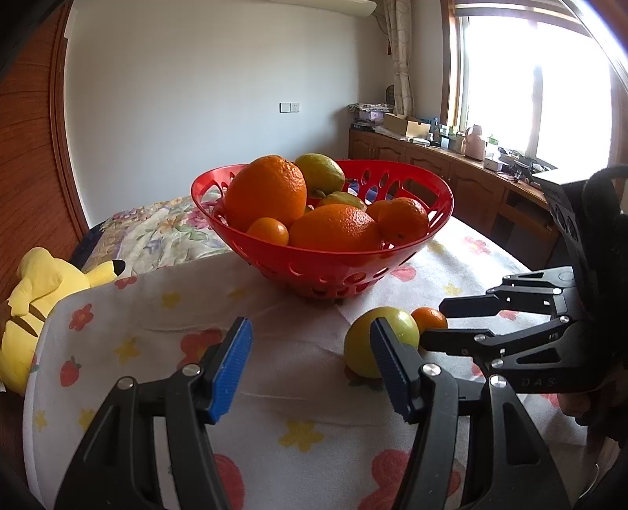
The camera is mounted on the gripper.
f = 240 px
### How far away does the point at <137, 117> sit from the point where this was shot? Measure in cm. No need to be exact.
Looks like 121 centimetres.

### I need to know: is the point at <269, 306> nearer the camera than the point at <191, 139> is?
Yes.

### In three-dimensional space, how far apart are the point at <180, 165> and the point at <137, 117>? Measure in cm. No need to be exact.
Straight line: 57 centimetres.

### Judging by depth only, is the point at <280, 206> nearer to the viewer than the point at <197, 356>?
No.

### am i right that the point at <180, 165> is further from camera than the point at <177, 352>
Yes.

